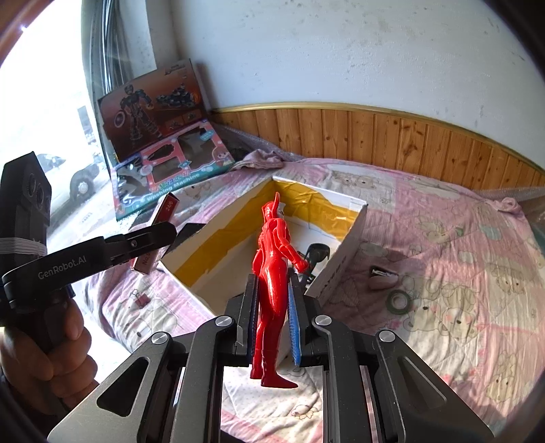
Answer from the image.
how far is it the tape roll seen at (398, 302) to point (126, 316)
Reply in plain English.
Measured in 3D, the distance from the tape roll seen at (398, 302) to point (126, 316) is 54.8 centimeters.
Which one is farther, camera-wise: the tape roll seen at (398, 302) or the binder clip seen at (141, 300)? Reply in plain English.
Out of the tape roll seen at (398, 302) and the binder clip seen at (141, 300), the one further from the camera is the binder clip.
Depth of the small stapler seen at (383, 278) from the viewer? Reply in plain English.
From where the picture was taken, the small stapler seen at (383, 278) is about 33.6 centimeters away.
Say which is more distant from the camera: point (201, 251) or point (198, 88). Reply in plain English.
Measured from the camera, the farther of point (201, 251) and point (198, 88) is point (198, 88).
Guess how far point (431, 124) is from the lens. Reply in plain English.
Measured from the camera, point (431, 124) is 46.6 centimeters away.
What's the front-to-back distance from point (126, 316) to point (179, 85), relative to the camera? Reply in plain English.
The front-to-back separation from point (126, 316) back to point (179, 85) is 34.1 centimeters.
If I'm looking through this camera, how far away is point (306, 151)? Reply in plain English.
Point (306, 151) lies at roughly 77.6 centimeters from the camera.
